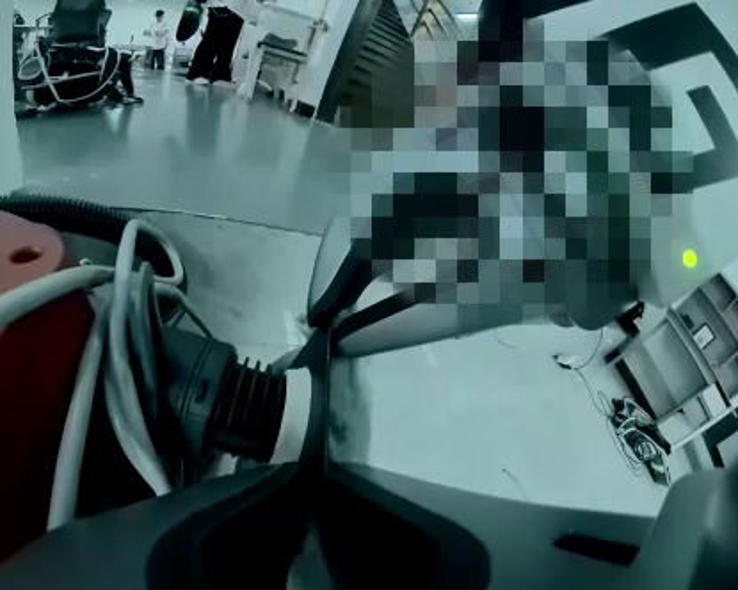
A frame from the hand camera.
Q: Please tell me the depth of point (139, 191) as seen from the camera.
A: 330 millimetres
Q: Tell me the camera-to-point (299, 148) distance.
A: 923 millimetres
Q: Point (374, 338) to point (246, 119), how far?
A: 1344 millimetres
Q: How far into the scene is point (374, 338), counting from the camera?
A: 121 millimetres
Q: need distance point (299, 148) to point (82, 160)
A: 712 millimetres
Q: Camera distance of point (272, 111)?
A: 1527 millimetres
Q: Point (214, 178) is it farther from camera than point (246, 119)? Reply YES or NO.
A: NO
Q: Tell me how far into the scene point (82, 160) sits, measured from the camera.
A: 330 millimetres
